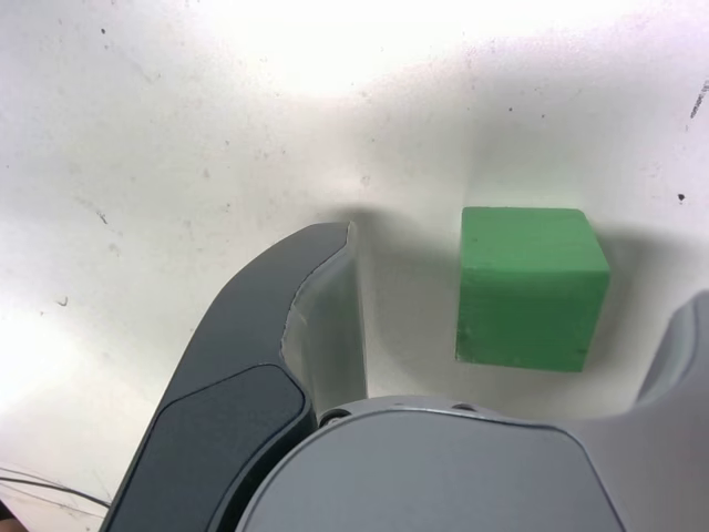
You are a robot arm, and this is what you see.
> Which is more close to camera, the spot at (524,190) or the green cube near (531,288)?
the green cube near (531,288)
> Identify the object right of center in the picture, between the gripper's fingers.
a green cube
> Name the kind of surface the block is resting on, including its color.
a white, speckled surface
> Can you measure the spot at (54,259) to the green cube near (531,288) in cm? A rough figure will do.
around 23 cm
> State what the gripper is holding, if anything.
The gripper is not holding anything.
